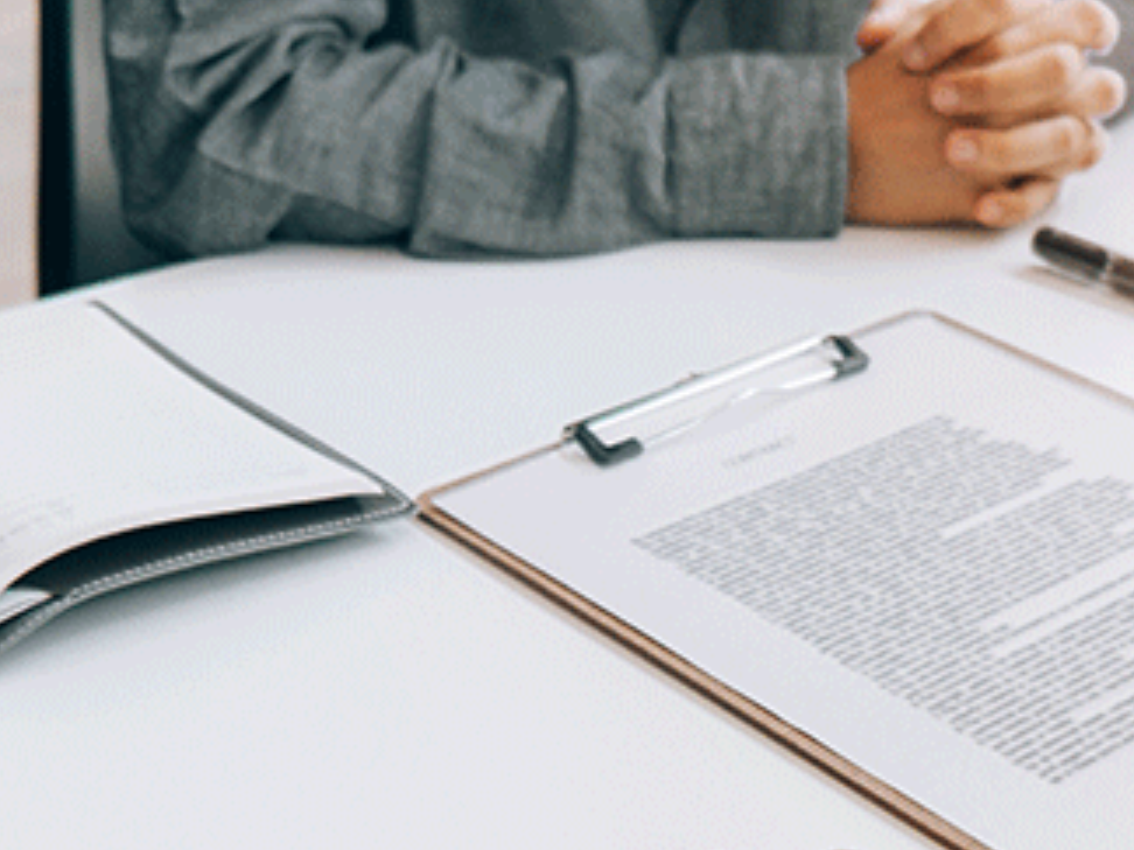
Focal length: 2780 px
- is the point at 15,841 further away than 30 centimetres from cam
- Yes
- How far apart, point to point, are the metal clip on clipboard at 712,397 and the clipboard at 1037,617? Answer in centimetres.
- The distance is about 15.6 centimetres.
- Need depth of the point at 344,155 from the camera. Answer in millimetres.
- 912 millimetres from the camera.
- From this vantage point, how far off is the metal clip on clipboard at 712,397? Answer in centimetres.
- Close to 82.9 centimetres.
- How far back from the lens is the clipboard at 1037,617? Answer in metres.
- It's roughly 0.723 metres from the lens.
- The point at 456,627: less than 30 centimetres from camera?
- No
